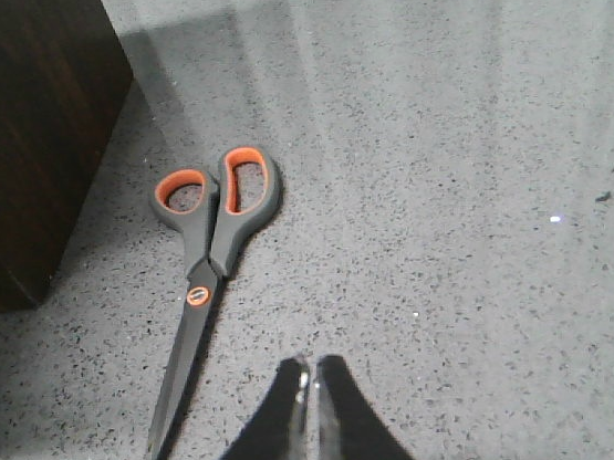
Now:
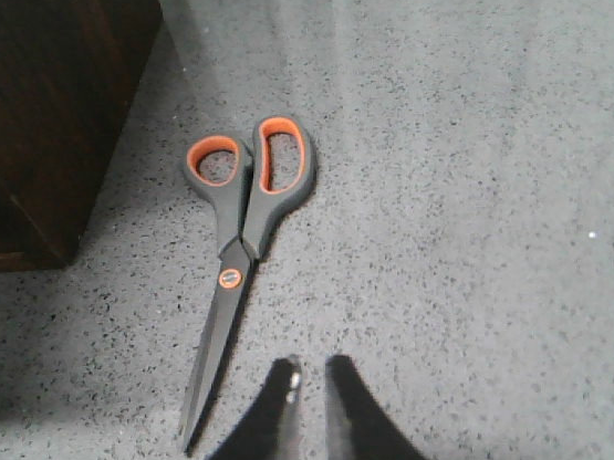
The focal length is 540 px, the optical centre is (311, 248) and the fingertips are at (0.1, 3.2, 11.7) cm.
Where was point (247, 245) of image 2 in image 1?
[214, 263]
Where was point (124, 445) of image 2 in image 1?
out of view
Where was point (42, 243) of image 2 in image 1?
[12, 283]
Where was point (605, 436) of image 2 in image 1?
[587, 404]
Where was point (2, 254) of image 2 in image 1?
out of view
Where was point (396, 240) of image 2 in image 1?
[362, 245]
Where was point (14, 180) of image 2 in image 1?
out of view
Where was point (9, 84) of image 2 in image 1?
out of view
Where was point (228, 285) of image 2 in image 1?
[196, 303]
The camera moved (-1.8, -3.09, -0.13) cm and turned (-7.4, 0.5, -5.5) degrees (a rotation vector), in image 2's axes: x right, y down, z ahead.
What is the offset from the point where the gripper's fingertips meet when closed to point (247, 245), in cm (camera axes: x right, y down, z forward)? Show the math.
Same point in image 1: (214, 263)
Lens distortion: small
Corrected for the turn = (214, 263) rotated by (7.4, -0.5, 5.5) degrees = (211, 183)
Shift in y = 183 - 245 = -62 px
Pixels from centre = 183 - 248 = -65 px
Depth = (focal length * move down - pixels from centre * move ahead) / shift = (540 * (-3.09) - (-65) * (-0.13)) / (-62) = (-1668.6 - 8.45) / (-62) = -1677.05 / (-62) = 27.0 cm
Right of the camera = (x - centre x) * depth / focal length = (247 - 311) * 27.0 / 540 = -3.2 cm
Down from the camera = (y - centre y) * depth / focal length = (245 - 248) * 27.0 / 540 = -0.1 cm
From the fingertips = (right, down, depth) - fingertips = (-3.2, -0.1, 27.0) - (0.1, 3.2, 11.7) = (-3.3, -3.3, 15.3) cm
Would the fingertips close on that exact spot? no
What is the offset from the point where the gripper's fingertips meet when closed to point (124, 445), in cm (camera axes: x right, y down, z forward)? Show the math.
Same point in image 1: out of view, so can't triangulate
Estimated depth: about 22.7 cm
Right of the camera = (x - centre x) * depth / focal length = (124 - 311) * 22.7 / 540 = -7.9 cm
Down from the camera = (y - centre y) * depth / focal length = (445 - 248) * 22.7 / 540 = 8.3 cm
From the fingertips = (right, down, depth) - fingertips = (-7.9, 8.3, 22.7) - (0.1, 3.2, 11.7) = (-8.0, 5.1, 11.0) cm
Would the fingertips close on that exact spot? no
